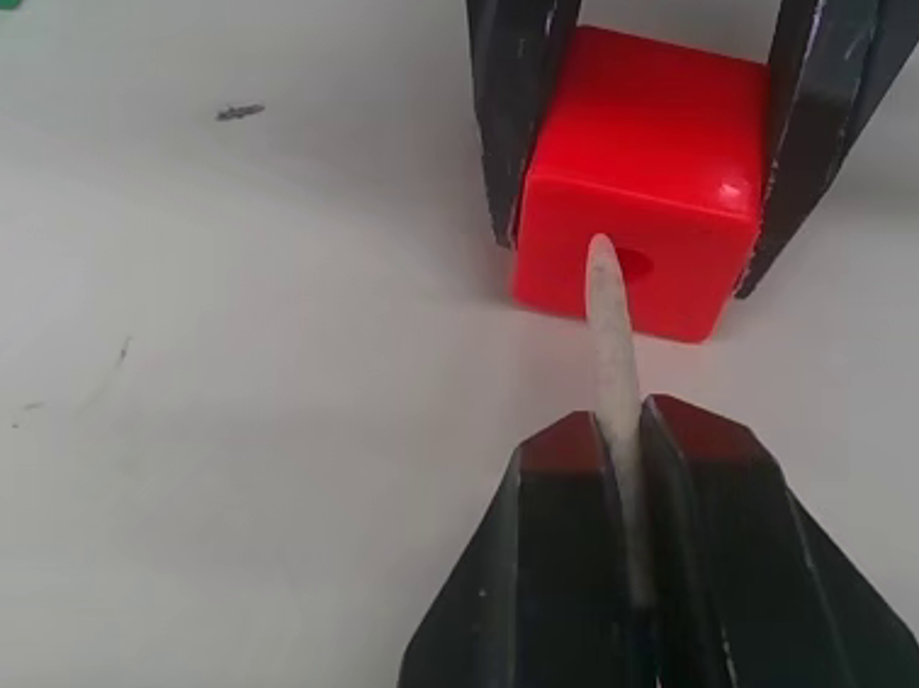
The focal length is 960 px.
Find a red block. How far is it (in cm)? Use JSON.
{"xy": [640, 183], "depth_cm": 11.5}
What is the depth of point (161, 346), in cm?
13.1
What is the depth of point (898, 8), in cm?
11.1
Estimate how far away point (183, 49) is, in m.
0.16
